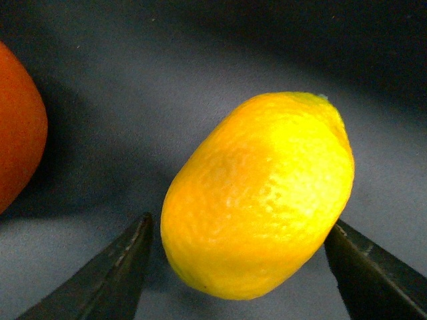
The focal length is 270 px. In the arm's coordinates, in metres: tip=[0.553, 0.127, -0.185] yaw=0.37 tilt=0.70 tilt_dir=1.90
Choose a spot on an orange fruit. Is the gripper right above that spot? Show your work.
Orange fruit: pixel (17, 127)
Where the gripper would land: (234, 222)
Offset right in the picture ≈ -0.075 m
Offset up in the picture ≈ 0.031 m
Picture right, in the arm's axes = (cos(yaw), sin(yaw)) = (cos(0.37), sin(0.37)) = (0.932, 0.362)
Picture up, in the arm's axes = (-sin(yaw), cos(yaw)) = (-0.362, 0.932)
Move = offset right × picture right + offset up × picture up = -0.075 × (0.932, 0.362) + 0.031 × (-0.362, 0.932) = (-0.081, 0.002) m
New position = tip + move = (0.553, 0.127) + (-0.081, 0.002) = (0.472, 0.129) m
Length of the move = √((-0.081)² + 0.002²) = 0.081 m
Lined up (within 0.02 m)? 0.081 ≥ 0.02, so no
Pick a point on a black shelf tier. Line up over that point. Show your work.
Black shelf tier: pixel (201, 60)
Where the gripper would land: (234, 222)
Offset right in the picture ≈ -0.014 m
Offset up in the picture ≈ 0.076 m
Picture right, in the arm's axes = (cos(yaw), sin(yaw)) = (cos(0.37), sin(0.37)) = (0.932, 0.362)
Picture up, in the arm's axes = (-sin(yaw), cos(yaw)) = (-0.362, 0.932)
Move = offset right × picture right + offset up × picture up = -0.014 × (0.932, 0.362) + 0.076 × (-0.362, 0.932) = (-0.041, 0.066) m
New position = tip + move = (0.553, 0.127) + (-0.041, 0.066) = (0.512, 0.193) m
Length of the move = √((-0.041)² + 0.066²) = 0.078 m
Already lined up (within 0.02 m)? 0.078 ≥ 0.02, so no
